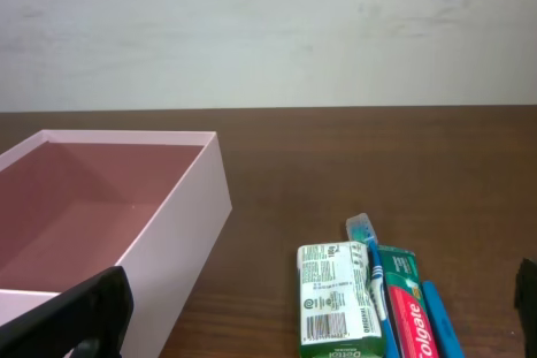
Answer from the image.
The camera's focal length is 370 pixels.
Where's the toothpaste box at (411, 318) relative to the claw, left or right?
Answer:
right
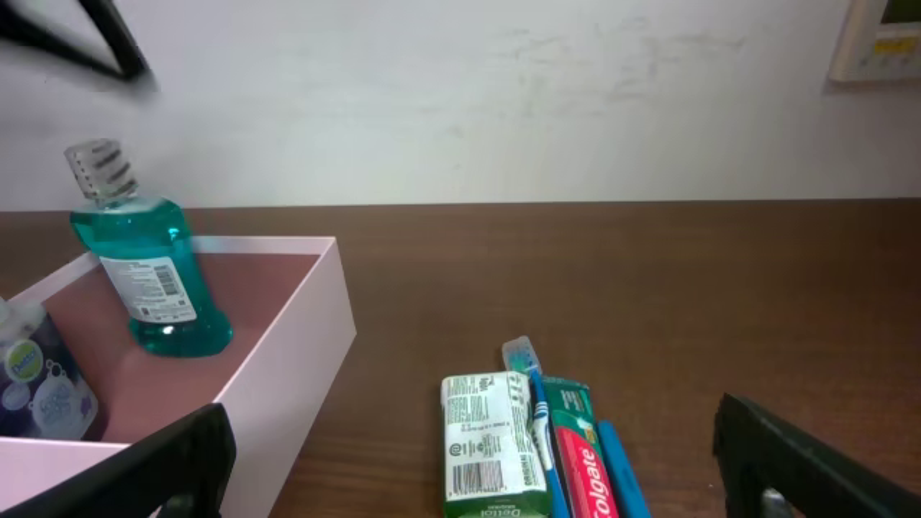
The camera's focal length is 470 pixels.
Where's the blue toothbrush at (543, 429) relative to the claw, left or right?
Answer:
right
